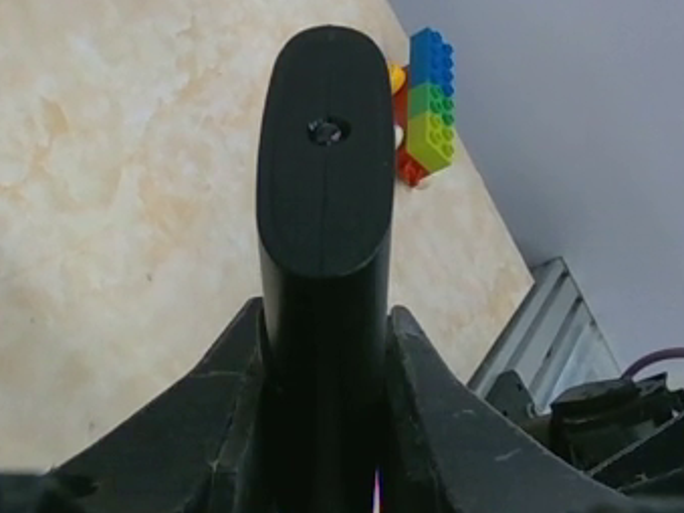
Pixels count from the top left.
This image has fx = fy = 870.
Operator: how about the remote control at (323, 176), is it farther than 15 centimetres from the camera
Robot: No.
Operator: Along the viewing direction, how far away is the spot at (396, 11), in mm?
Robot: The camera is 838 millimetres from the spot at (396, 11).
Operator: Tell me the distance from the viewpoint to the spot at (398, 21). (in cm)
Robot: It's 83.6 centimetres away.
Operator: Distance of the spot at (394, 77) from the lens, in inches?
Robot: 26.9 inches.
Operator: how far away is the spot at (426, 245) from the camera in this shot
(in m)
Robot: About 0.671 metres from the camera.
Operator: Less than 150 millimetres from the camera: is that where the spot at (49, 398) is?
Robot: No.
